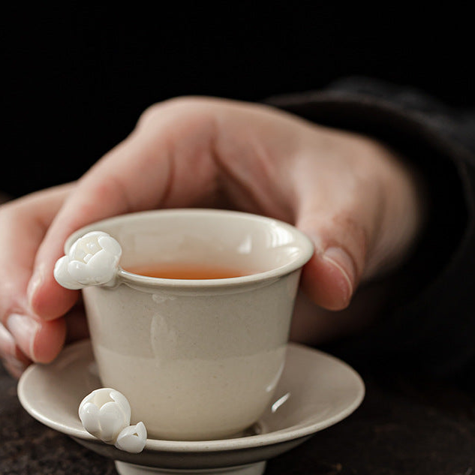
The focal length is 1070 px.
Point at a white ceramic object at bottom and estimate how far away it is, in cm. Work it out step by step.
Pixel: (200, 460)
Endpoints: (35, 418), (359, 403)
Apparent span = sqrt((359 - 35)^2 + (418 - 403)^2) = 324 px
Actual span: about 9.4 cm
Distance from the camera = focal length * actual span / apparent span = 1070 * 9.4 / 324 = 31.0 cm
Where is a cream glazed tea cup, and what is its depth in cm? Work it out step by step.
Pixel: (183, 319)
Endpoints: (127, 449), (230, 211)
Apparent span = sqrt((230 - 127)^2 + (449 - 211)^2) = 259 px
Actual span: about 7.3 cm
Distance from the camera = focal length * actual span / apparent span = 1070 * 7.3 / 259 = 30.2 cm
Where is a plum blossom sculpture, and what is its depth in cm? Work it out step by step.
Pixel: (89, 262)
Endpoints: (58, 281), (118, 242)
Apparent span = sqrt((118 - 58)^2 + (281 - 242)^2) = 72 px
Actual span: about 1.9 cm
Distance from the camera = focal length * actual span / apparent span = 1070 * 1.9 / 72 = 28.2 cm
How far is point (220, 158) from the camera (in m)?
0.40
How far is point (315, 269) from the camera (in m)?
0.32
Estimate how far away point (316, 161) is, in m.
0.38
